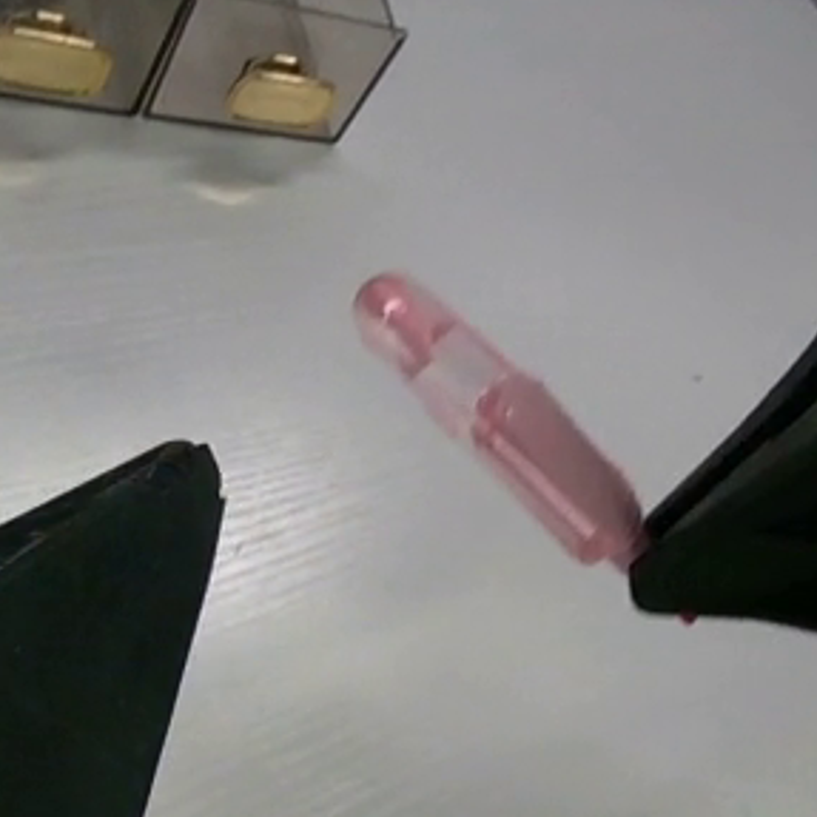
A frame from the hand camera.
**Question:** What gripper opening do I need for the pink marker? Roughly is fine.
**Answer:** 22 mm

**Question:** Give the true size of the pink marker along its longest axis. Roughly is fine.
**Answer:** 87 mm

